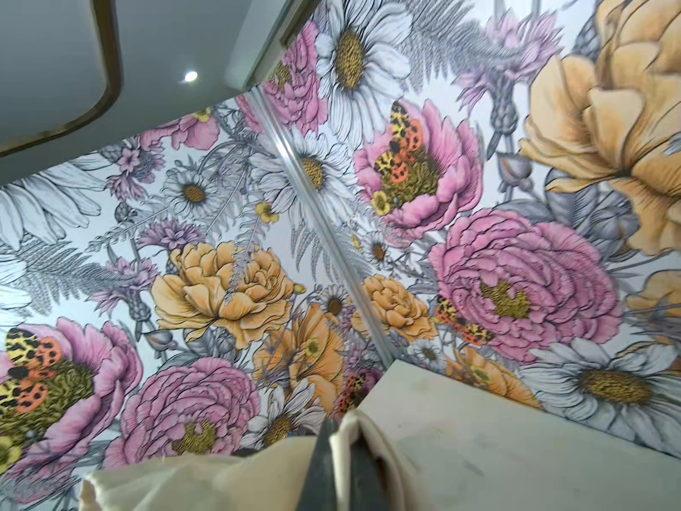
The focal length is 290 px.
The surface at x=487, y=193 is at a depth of 0.517 meters.
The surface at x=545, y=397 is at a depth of 0.649 meters.
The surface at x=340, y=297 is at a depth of 0.965 meters.
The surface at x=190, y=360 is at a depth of 0.672 meters.
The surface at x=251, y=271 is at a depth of 0.768 meters.
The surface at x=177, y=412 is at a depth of 0.652 meters.
